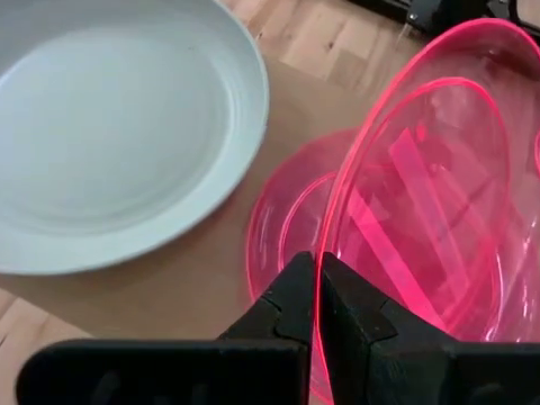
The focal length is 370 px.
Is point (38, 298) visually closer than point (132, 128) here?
Yes

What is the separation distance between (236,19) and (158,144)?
0.09m

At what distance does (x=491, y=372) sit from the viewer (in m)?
0.03

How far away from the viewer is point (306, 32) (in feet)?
1.52

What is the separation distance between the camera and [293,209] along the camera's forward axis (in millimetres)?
201

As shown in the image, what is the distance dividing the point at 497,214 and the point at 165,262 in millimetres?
180

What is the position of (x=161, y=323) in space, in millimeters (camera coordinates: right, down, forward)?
(-51, 57, 173)

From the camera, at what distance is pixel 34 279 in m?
0.18

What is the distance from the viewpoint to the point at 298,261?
9.6 centimetres

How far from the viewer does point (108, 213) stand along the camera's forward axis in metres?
0.19

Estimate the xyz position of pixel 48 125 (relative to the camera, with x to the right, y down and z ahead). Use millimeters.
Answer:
(-125, -44, 211)

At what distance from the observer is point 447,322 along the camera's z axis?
177 mm

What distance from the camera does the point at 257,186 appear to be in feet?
0.68

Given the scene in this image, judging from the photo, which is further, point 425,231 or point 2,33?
point 2,33

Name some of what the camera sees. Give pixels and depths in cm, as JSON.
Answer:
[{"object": "tilted pink plate", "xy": [430, 192], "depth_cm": 18.0}]

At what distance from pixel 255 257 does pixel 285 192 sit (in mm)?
40

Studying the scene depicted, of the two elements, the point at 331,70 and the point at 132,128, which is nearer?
the point at 132,128

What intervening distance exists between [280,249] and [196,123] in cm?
9.0
